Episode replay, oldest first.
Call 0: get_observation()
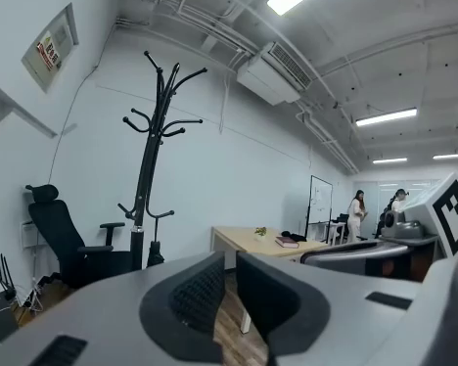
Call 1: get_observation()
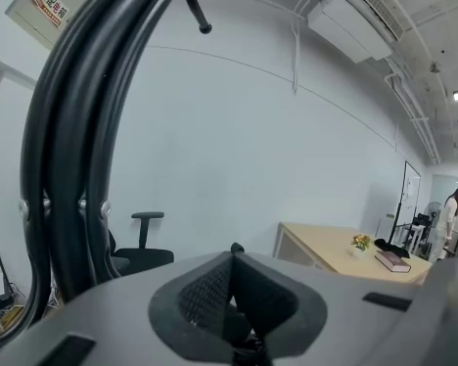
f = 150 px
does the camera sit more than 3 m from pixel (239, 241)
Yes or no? No
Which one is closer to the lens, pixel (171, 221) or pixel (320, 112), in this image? pixel (171, 221)
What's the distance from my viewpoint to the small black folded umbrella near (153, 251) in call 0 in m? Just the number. 0.54
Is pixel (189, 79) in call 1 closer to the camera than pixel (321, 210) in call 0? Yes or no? Yes
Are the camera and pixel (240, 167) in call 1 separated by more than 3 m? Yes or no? No
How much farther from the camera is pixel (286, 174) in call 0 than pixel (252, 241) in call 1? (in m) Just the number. 1.53
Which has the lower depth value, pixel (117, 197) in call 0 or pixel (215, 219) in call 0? pixel (117, 197) in call 0
